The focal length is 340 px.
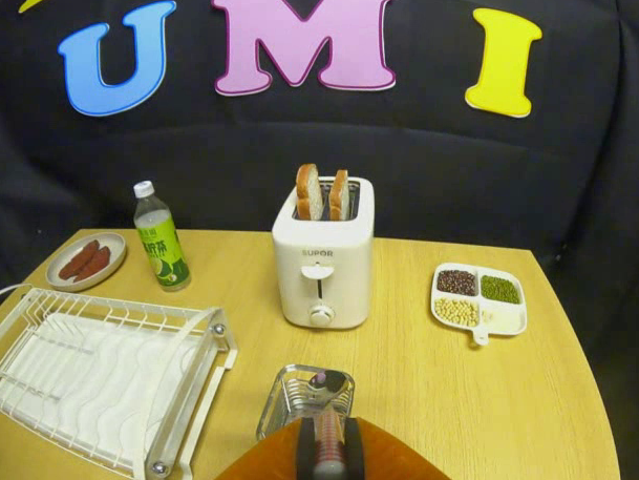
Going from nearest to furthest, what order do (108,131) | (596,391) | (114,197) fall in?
1. (596,391)
2. (108,131)
3. (114,197)

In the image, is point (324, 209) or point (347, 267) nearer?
point (347, 267)

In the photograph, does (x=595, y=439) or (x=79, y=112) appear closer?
(x=595, y=439)

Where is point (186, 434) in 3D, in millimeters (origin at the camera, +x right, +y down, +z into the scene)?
(-160, 250, 315)

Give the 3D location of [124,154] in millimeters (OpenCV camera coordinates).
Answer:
(-460, -247, 703)

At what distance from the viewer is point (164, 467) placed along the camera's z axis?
225 mm

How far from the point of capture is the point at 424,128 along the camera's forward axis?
25.89 inches

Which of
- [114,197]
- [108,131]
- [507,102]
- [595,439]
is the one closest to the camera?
[595,439]

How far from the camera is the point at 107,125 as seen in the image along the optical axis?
0.65 metres

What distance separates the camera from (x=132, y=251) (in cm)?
68.1

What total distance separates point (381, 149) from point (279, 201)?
0.26 meters

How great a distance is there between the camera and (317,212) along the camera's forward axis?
0.47m

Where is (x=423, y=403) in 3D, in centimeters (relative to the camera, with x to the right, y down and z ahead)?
(12.3, 21.9, 35.0)

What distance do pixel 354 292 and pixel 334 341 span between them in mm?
88

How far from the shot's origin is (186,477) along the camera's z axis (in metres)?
0.26

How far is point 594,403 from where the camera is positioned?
0.980 feet

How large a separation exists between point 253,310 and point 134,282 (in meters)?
0.26

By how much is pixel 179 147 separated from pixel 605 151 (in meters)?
1.04

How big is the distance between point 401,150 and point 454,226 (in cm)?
25.6

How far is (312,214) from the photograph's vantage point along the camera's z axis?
455 millimetres

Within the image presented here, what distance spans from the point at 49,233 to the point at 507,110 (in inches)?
51.04

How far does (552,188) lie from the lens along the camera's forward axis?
2.351 ft

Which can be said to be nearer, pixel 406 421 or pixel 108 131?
pixel 406 421
